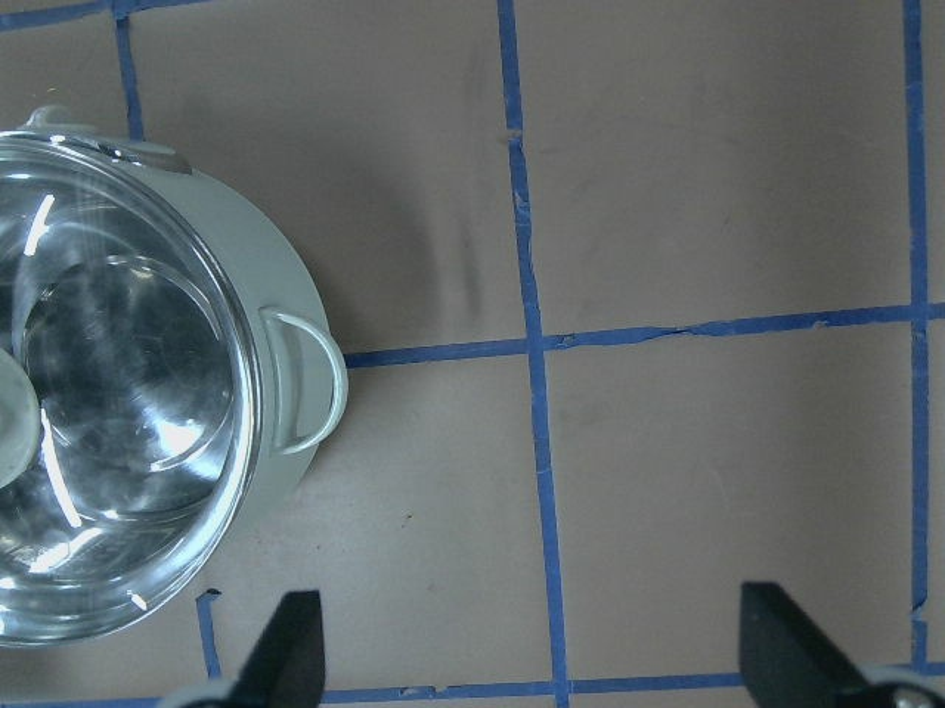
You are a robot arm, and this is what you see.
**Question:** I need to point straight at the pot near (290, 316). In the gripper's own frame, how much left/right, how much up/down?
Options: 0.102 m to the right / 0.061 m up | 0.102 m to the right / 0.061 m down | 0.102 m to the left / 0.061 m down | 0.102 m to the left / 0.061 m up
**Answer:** 0.102 m to the left / 0.061 m up

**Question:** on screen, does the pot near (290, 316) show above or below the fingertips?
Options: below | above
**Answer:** above

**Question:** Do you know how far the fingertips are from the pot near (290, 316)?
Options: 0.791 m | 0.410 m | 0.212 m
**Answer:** 0.212 m

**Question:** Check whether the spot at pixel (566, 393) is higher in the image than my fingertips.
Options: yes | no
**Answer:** yes

